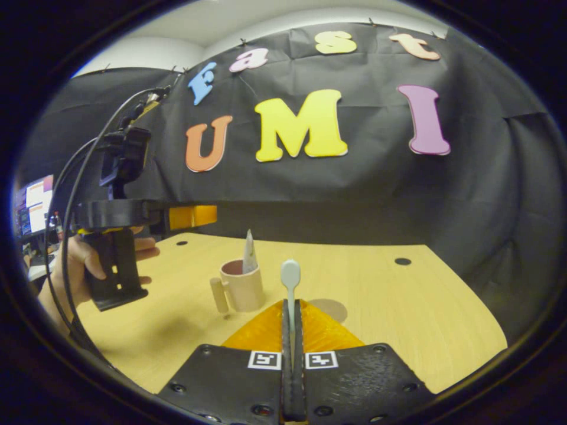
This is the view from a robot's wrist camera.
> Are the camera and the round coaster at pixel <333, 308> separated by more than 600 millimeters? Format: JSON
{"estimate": false}
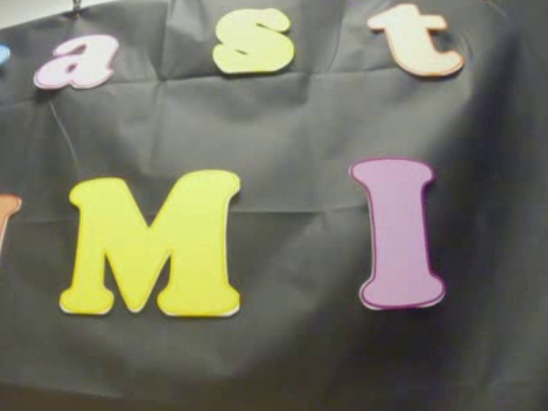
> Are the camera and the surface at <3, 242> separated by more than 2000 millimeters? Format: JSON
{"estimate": false}
